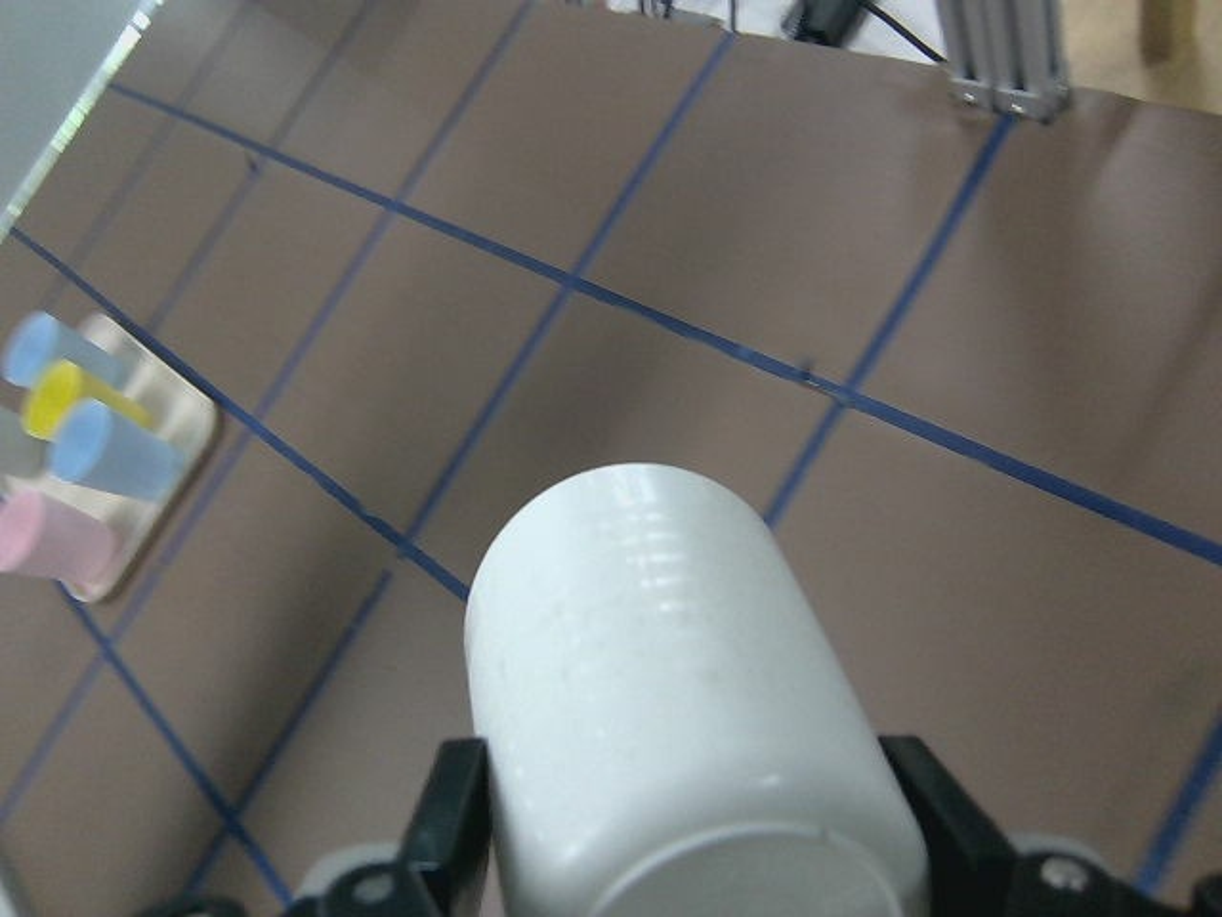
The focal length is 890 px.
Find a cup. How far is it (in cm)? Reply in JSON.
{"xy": [107, 453], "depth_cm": 76.2}
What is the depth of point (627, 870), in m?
0.119
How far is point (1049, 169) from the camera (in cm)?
53.4
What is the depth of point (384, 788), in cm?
59.7
